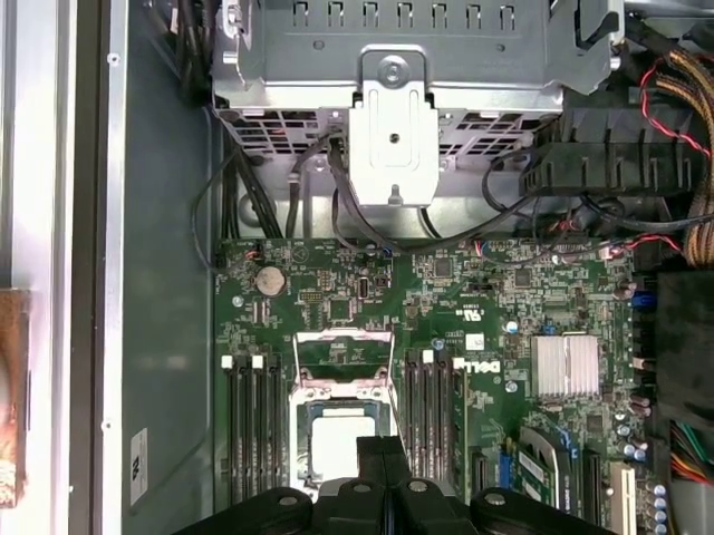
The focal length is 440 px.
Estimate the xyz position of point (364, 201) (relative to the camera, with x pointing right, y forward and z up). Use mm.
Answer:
(5, 236, 38)

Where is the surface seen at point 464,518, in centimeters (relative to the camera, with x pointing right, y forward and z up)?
(2.5, 10.1, -5.7)

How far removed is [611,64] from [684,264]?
165 millimetres

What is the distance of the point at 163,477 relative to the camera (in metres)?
0.227

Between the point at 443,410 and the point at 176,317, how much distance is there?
188 mm

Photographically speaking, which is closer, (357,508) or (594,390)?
(357,508)

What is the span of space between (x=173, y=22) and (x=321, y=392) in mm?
239

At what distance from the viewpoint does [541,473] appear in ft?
0.840

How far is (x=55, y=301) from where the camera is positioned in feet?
1.079

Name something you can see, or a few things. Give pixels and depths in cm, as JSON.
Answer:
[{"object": "cpu", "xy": [340, 441], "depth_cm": 30.3}]

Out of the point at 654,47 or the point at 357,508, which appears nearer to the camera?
the point at 357,508

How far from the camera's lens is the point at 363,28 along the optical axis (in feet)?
0.784

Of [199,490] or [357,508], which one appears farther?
[199,490]

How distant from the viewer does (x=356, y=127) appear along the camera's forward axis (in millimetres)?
238

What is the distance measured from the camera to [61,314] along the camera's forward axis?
0.328 meters

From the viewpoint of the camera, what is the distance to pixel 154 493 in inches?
8.52

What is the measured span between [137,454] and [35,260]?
214 millimetres

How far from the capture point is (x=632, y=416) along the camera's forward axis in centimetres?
31.8
